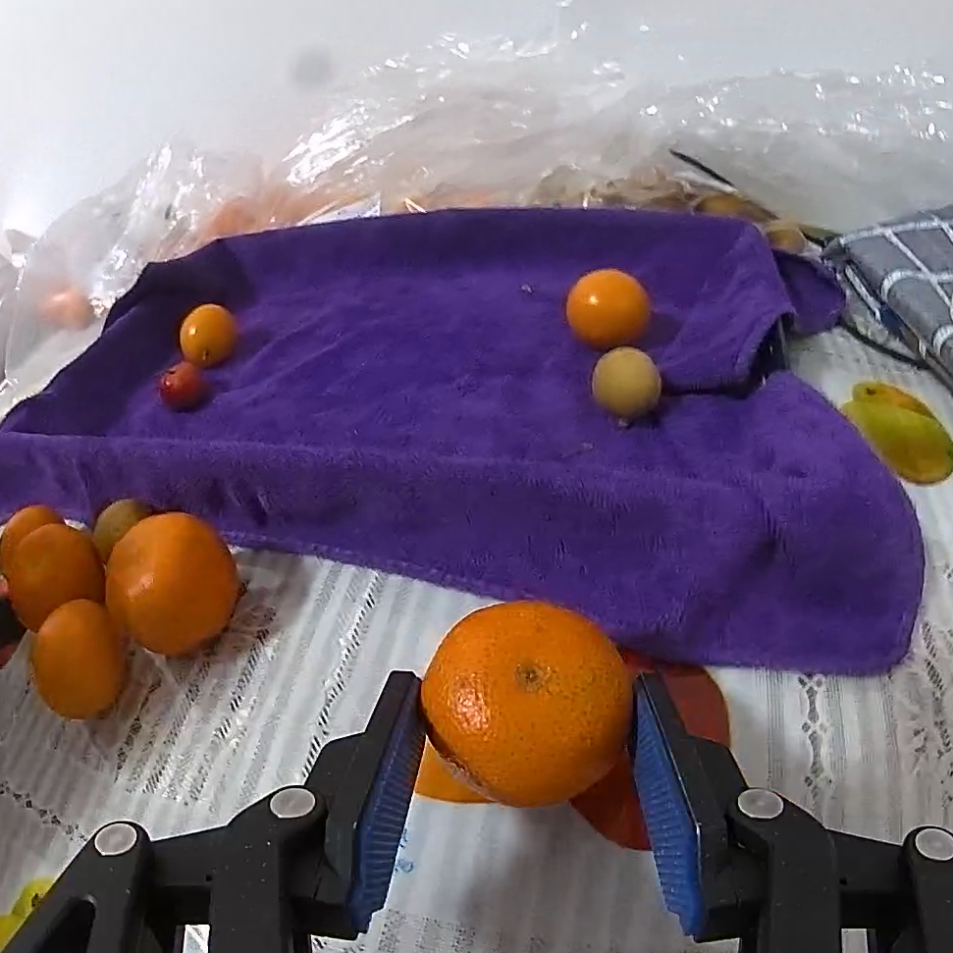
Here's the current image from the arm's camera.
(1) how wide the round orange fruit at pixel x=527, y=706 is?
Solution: 1.5 inches
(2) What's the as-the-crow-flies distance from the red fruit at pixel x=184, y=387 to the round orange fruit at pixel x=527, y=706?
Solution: 9.1 inches
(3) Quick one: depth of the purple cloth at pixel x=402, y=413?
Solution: 8.7 inches
